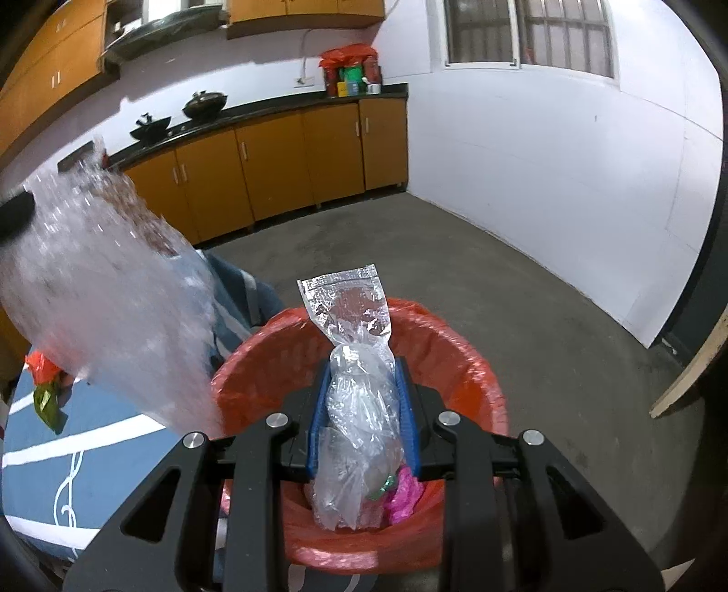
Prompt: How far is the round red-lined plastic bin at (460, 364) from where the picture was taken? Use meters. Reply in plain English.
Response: The estimated depth of the round red-lined plastic bin at (460, 364) from the camera is 0.262 m.

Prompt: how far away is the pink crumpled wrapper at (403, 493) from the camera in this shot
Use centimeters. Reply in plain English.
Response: The estimated depth of the pink crumpled wrapper at (403, 493) from the camera is 28.2 cm.

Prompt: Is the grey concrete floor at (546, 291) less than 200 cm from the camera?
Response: yes

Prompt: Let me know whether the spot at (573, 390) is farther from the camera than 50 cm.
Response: yes

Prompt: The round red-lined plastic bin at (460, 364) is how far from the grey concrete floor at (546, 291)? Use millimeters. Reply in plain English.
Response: The distance from the grey concrete floor at (546, 291) to the round red-lined plastic bin at (460, 364) is 1082 mm.

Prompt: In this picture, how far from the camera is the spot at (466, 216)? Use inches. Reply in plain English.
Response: In camera coordinates, the spot at (466, 216) has a depth of 62.7 in.

